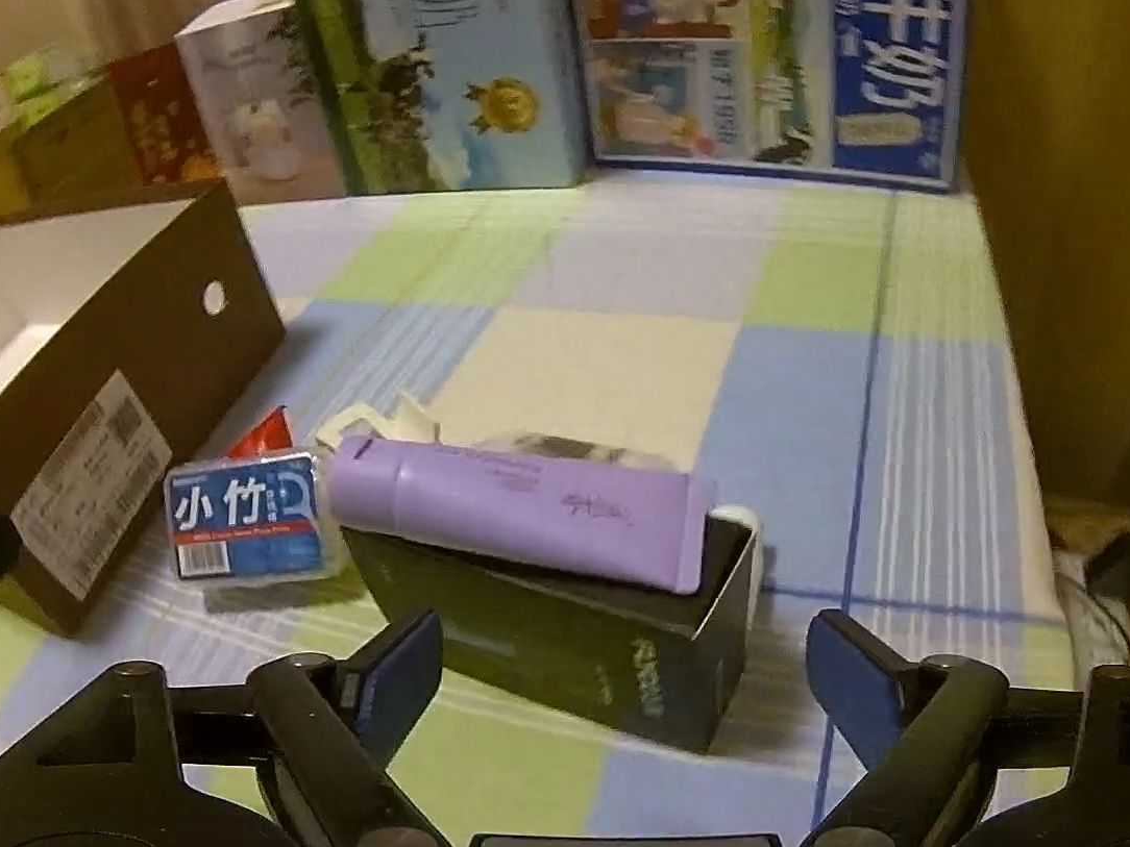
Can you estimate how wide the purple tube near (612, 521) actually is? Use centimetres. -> The span of the purple tube near (612, 521) from edge to edge is 3.1 cm.
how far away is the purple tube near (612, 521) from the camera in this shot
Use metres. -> In camera coordinates, the purple tube near (612, 521) has a depth of 0.220 m.
